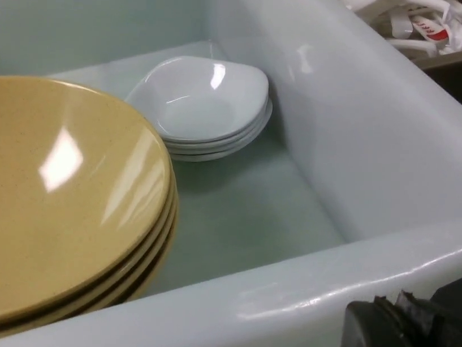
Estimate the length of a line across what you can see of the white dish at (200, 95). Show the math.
True size ≈ 12.7 cm
Opposite edges: (131, 92), (262, 108)
Size in the image = √((262 − 131)² + (108 − 92)²) = 132 px
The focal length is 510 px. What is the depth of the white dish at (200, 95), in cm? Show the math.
Distance from the camera = focal length × true size ÷ size in the image = 510 × 12.7 ÷ 132 = 49.1 cm
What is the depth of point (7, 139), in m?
0.385
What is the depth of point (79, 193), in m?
0.378
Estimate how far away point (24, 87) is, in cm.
38.3
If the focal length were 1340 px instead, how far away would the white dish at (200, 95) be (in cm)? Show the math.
Distance from the camera = focal length × true size ÷ size in the image = 1340 × 12.7 ÷ 132 = 128.9 cm
